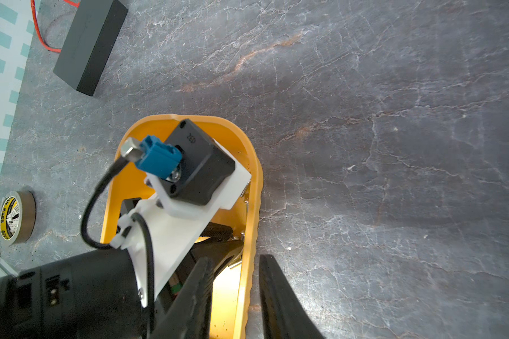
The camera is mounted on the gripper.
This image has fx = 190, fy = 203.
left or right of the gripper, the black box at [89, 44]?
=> left
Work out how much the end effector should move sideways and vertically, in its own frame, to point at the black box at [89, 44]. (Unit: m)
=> 0.260 to the left; 0.116 up
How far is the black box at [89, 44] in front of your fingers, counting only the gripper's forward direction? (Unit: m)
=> 0.319
